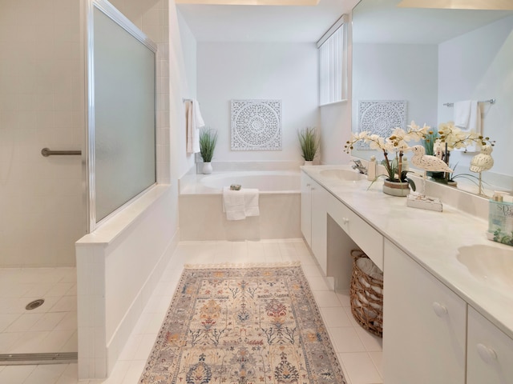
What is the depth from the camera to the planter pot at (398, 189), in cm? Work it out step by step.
Edge pixels: (382, 186), (410, 190)
Physical size across the line of sight ≈ 15.8 cm
Size in pixels = √((410 - 382)² + (190 - 186)²) = 28 px
Focal length ≈ 380 px
Distance = focal length · physical size / size in pixels = 380 · 15.8 / 28 = 214.4 cm
